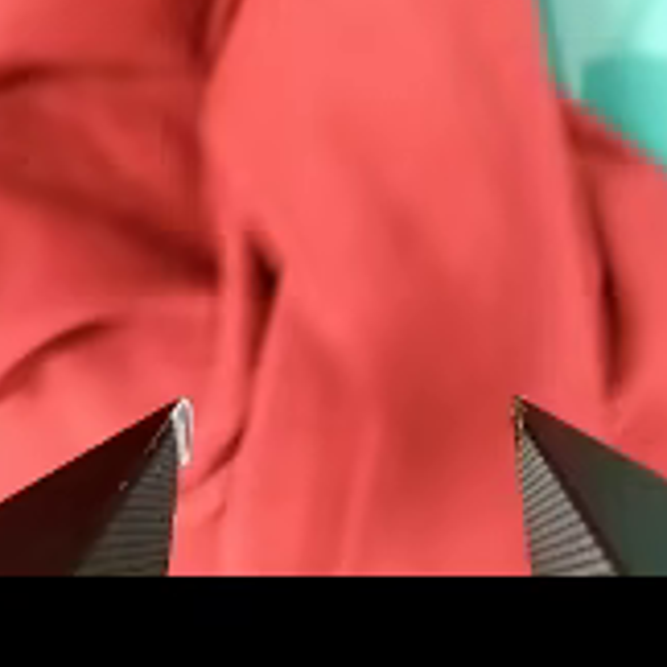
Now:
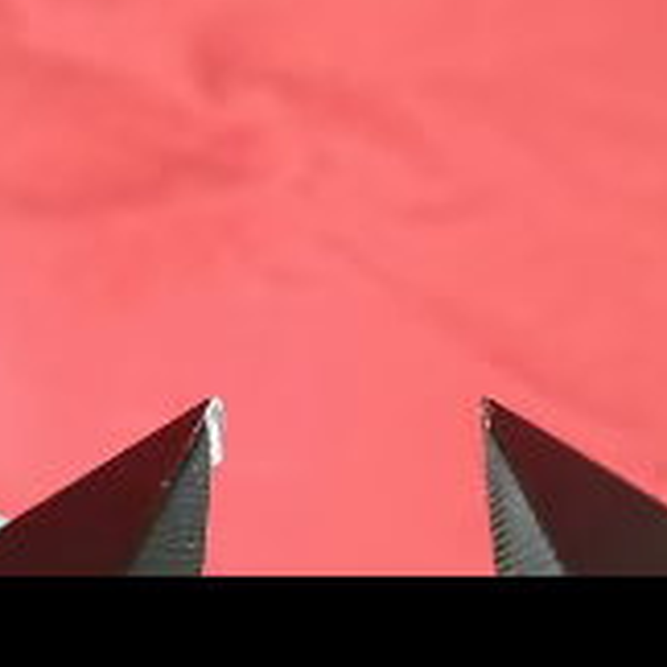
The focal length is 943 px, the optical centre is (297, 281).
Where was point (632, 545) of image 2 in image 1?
on the gripper
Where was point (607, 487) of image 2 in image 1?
on the gripper
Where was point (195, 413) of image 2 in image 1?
on the gripper
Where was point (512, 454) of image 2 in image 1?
on the gripper
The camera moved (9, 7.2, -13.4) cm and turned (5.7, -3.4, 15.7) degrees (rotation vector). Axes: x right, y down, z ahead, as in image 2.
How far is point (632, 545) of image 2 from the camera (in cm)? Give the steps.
In image 1: it moves with the camera, so can't triangulate
Estimated depth ≈ 11.1 cm
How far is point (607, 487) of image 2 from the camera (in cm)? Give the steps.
In image 1: it moves with the camera, so can't triangulate
Estimated depth ≈ 12.8 cm
